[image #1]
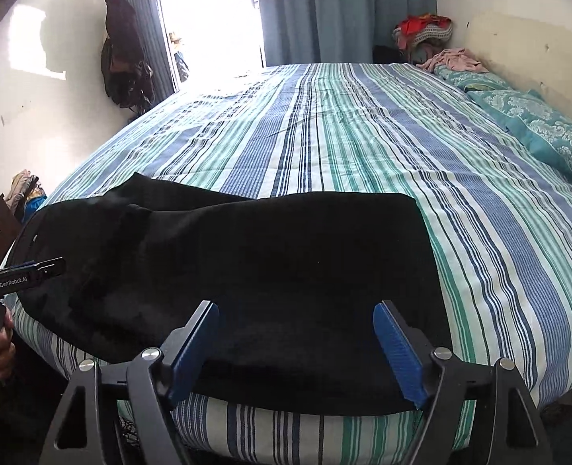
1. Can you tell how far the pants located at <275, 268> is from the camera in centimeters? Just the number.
18.1
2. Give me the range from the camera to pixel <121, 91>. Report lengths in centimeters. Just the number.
166.1
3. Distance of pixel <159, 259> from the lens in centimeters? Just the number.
20.3
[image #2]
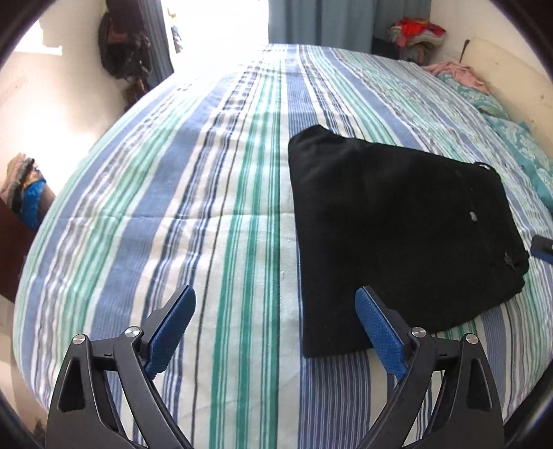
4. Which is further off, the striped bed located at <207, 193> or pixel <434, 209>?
striped bed located at <207, 193>
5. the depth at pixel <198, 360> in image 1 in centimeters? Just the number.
8.1
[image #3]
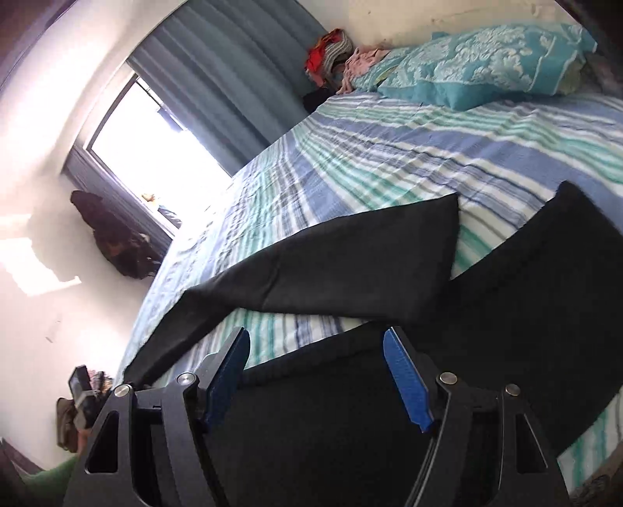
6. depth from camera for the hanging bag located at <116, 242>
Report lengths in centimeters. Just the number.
181.0
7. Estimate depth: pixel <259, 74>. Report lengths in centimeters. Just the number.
152.6
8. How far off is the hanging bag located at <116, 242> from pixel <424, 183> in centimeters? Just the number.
263.1
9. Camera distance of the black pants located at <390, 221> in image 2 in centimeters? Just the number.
19.6
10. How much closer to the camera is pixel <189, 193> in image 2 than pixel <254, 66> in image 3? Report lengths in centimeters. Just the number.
122.9
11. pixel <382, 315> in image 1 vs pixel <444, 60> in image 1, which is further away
pixel <444, 60> in image 1
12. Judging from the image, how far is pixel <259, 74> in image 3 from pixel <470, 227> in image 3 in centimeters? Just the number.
220.5
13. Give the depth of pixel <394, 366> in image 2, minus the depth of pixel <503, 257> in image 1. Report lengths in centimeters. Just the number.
-10.6
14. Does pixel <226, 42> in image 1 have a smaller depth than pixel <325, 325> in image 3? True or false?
false
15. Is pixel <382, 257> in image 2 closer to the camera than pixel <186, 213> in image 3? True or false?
true
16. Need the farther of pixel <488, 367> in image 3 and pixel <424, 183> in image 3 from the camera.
pixel <424, 183> in image 3
